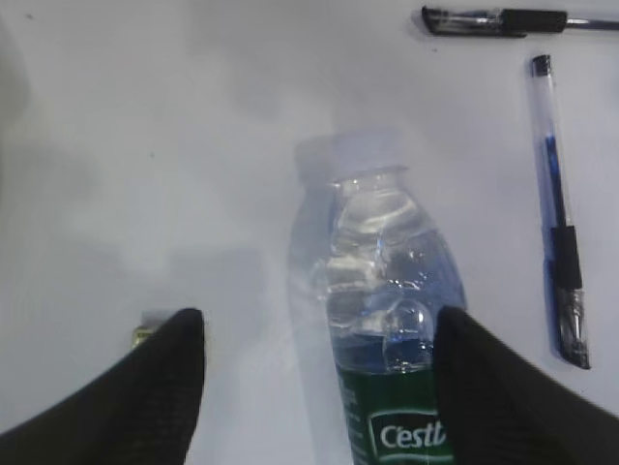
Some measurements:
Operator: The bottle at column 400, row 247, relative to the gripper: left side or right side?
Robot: Going by the photo, right.
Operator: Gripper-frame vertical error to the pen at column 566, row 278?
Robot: The gripper should go 3.2 centimeters down.
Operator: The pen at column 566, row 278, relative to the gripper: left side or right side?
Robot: Going by the photo, right.
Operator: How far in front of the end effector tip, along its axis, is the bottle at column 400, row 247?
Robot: It's 9.7 centimeters.
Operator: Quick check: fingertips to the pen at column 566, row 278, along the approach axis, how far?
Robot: Still 9.3 centimeters.
